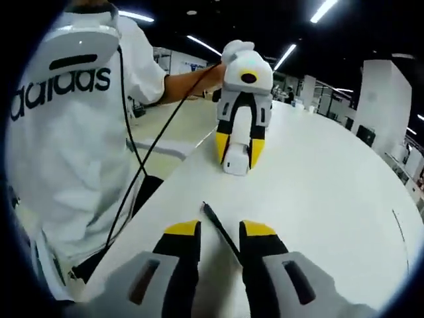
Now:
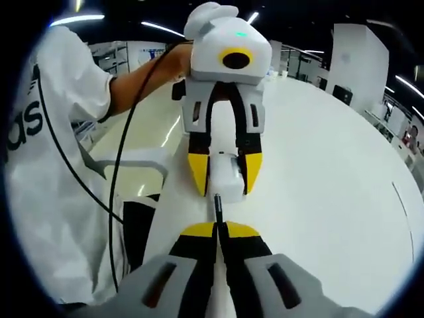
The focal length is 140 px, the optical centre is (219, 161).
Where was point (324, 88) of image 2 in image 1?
[349, 128]
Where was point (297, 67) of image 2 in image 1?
[328, 105]
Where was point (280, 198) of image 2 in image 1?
[277, 183]
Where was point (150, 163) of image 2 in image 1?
[178, 154]
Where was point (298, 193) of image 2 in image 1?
[294, 185]
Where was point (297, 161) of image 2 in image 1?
[299, 167]
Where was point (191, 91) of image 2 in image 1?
[224, 96]
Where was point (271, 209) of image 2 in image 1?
[268, 187]
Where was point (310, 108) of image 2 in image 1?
[326, 138]
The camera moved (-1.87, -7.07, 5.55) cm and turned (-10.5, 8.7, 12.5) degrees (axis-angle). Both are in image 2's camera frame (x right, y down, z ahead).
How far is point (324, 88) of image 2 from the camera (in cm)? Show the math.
In image 1: (349, 128)
Lens distortion: too large to triangulate
Depth ≈ 239.4 cm
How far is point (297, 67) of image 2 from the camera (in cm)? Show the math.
In image 1: (328, 105)
Lens distortion: too large to triangulate
Depth ≈ 445.2 cm
